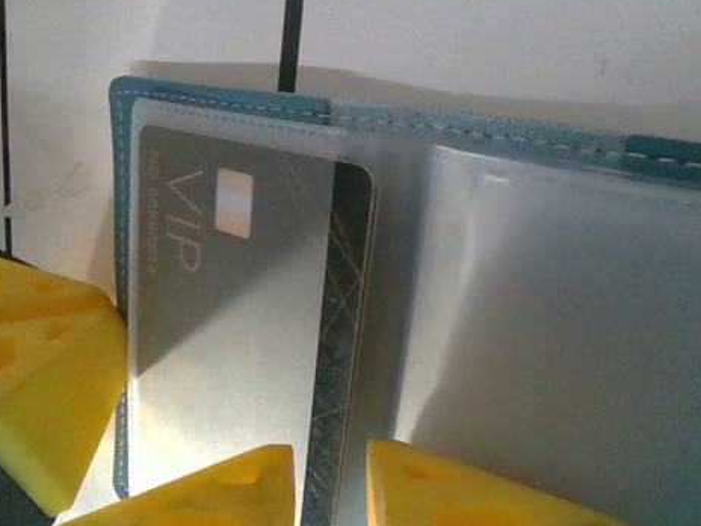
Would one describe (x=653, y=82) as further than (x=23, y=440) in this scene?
No

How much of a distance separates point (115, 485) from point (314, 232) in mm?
102

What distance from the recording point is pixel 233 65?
109 mm

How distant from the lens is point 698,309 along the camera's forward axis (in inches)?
2.77

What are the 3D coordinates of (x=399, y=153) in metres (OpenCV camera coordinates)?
(0.007, -0.016, 0.090)

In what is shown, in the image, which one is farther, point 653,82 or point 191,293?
point 191,293

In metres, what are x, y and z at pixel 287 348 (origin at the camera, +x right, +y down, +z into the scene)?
(-0.011, 0.015, 0.103)

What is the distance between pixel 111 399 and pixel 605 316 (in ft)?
0.332

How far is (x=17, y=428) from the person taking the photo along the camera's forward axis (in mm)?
104

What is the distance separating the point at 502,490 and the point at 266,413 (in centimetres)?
4.8

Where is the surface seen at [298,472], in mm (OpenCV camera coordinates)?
(-9, 37, 106)

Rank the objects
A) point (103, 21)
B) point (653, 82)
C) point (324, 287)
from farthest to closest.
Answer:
point (103, 21) > point (324, 287) > point (653, 82)

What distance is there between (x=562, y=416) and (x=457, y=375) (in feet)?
0.049

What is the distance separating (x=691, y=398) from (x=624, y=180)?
0.089 ft

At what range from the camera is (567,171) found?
79 mm

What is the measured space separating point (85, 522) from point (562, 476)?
62mm

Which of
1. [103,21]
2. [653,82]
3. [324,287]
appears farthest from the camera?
[103,21]

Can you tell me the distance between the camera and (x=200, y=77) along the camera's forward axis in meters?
0.115

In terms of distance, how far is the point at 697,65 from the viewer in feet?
0.231

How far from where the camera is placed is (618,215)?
0.252 feet

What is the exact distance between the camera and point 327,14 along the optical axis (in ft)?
0.317

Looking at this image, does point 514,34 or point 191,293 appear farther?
point 191,293

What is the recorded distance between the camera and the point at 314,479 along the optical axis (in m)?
0.104
